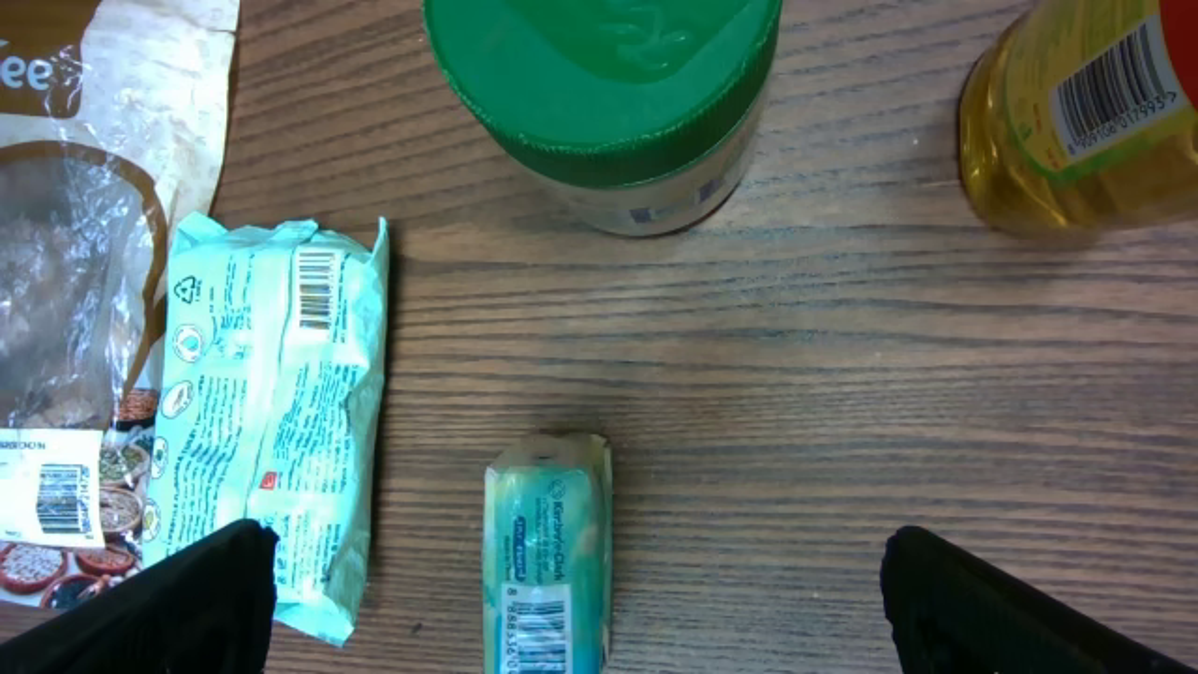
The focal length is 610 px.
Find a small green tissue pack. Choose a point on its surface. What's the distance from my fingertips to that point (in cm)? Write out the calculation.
Where the fingertips would meet: at (592, 557), depth ≈ 9.5 cm
Small green tissue pack: at (549, 551), depth ≈ 13.9 cm
Ahead = object depth − fingertip depth = 13.9 − 9.5 = 4.4 cm
Right of the fingertips ≈ -1.0 cm
Down from the fingertips ≈ 1.5 cm
Distance = √(ahead² + right² + down²) = √(4.4² + (-1.0)² + 1.5²) = 4.8 cm
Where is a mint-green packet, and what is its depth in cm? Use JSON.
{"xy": [272, 405], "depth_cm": 18.7}
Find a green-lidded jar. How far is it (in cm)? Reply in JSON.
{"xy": [603, 94], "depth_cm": 10.7}
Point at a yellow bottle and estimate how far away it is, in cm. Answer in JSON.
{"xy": [1075, 113], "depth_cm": 12.3}
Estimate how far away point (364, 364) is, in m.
0.184
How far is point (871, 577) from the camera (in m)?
0.174
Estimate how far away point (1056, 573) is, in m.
0.166
